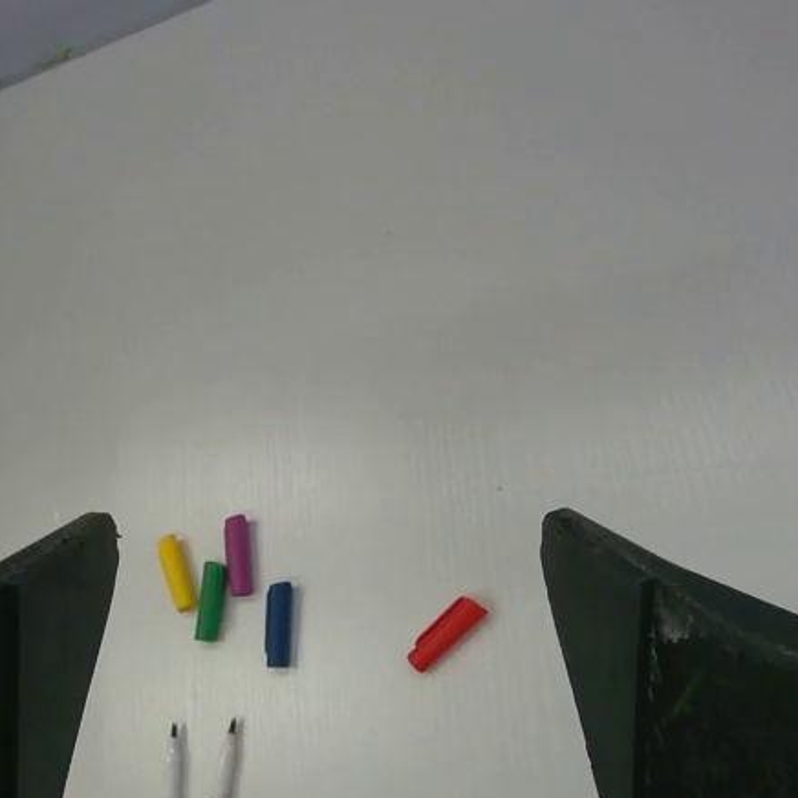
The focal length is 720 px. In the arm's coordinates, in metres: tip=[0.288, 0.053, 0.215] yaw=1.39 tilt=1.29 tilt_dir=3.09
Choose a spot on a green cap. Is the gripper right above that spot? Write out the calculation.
Green cap: at (213, 593)
Spot straight below the gripper: (504, 631)
Offset right in the image ≈ -0.146 m
Offset up in the image ≈ 0.025 m
Image right, in the arm's axes = (cos(yaw), sin(yaw)) = (cos(1.39), sin(1.39)) = (0.180, 0.984)
Image up, in the arm's axes = (-sin(yaw), cos(yaw)) = (-0.984, 0.180)
Move = offset right × image right + offset up × image up = -0.146 × (0.180, 0.984) + 0.025 × (-0.984, 0.180) = (-0.051, -0.139) m
Target = tip + move = (0.288, 0.053) + (-0.051, -0.139) = (0.237, -0.086) m
Distance to move = √((-0.051)² + (-0.139)²) = 0.148 m
Lined up (within 0.02 m)? 0.148 ≥ 0.02, so no
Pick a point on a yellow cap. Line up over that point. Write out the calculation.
Yellow cap: at (171, 557)
Spot straight below the gripper: (504, 631)
Offset right in the image ≈ -0.173 m
Offset up in the image ≈ 0.046 m
Image right, in the arm's axes = (cos(yaw), sin(yaw)) = (cos(1.39), sin(1.39)) = (0.180, 0.984)
Image up, in the arm's axes = (-sin(yaw), cos(yaw)) = (-0.984, 0.180)
Move = offset right × image right + offset up × image up = -0.173 × (0.180, 0.984) + 0.046 × (-0.984, 0.180) = (-0.076, -0.162) m
Target = tip + move = (0.288, 0.053) + (-0.076, -0.162) = (0.212, -0.109) m
Distance to move = √((-0.076)² + (-0.162)²) = 0.179 m
Lined up already (within 0.02 m)? 0.179 ≥ 0.02, so no
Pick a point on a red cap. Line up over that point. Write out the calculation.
Red cap: at (463, 614)
Spot straight below the gripper: (504, 631)
Offset right in the image ≈ -0.016 m
Offset up in the image ≈ 0.007 m
Image right, in the arm's axes = (cos(yaw), sin(yaw)) = (cos(1.39), sin(1.39)) = (0.180, 0.984)
Image up, in the arm's axes = (-sin(yaw), cos(yaw)) = (-0.984, 0.180)
Move = offset right × image right + offset up × image up = -0.016 × (0.180, 0.984) + 0.007 × (-0.984, 0.180) = (-0.010, -0.014) m
Target = tip + move = (0.288, 0.053) + (-0.010, -0.014) = (0.278, 0.039) m
Distance to move = √((-0.010)² + (-0.014)²) = 0.017 m
Lined up already (within 0.02 m)? 0.017 < 0.02, so yes
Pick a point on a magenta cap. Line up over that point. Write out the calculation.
Magenta cap: at (237, 539)
Spot straight below the gripper: (504, 631)
Offset right in the image ≈ -0.133 m
Offset up in the image ≈ 0.052 m
Image right, in the arm's axes = (cos(yaw), sin(yaw)) = (cos(1.39), sin(1.39)) = (0.180, 0.984)
Image up, in the arm's axes = (-sin(yaw), cos(yaw)) = (-0.984, 0.180)
Move = offset right × image right + offset up × image up = -0.133 × (0.180, 0.984) + 0.052 × (-0.984, 0.180) = (-0.075, -0.122) m
Target = tip + move = (0.288, 0.053) + (-0.075, -0.122) = (0.213, -0.069) m
Distance to move = √((-0.075)² + (-0.122)²) = 0.143 m
Lined up already (within 0.02 m)? 0.143 ≥ 0.02, so no
